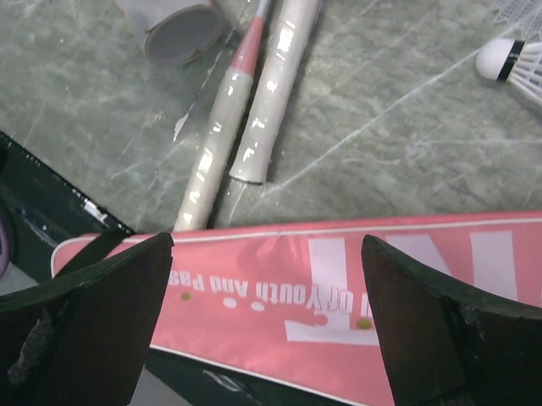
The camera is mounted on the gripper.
Is the pink bag near <339, 288> less than 20 cm away from where the picture was taken?
Answer:
no
What distance separates the shuttlecock near <508, 62> from the camera?
Answer:
21.7 cm
Range to the spot at pixel <165, 181>?
Answer:
31.3 cm
Could you figure out which of the spot at pixel <38, 350> and the spot at pixel <104, 154> is farther away?
Answer:
the spot at pixel <104, 154>
Guess how far the spot at pixel <63, 69> is from the lens.
Answer:
32.2 cm
Please report the distance between the lens and the spot at pixel <22, 227>.
Answer:
35.4 cm
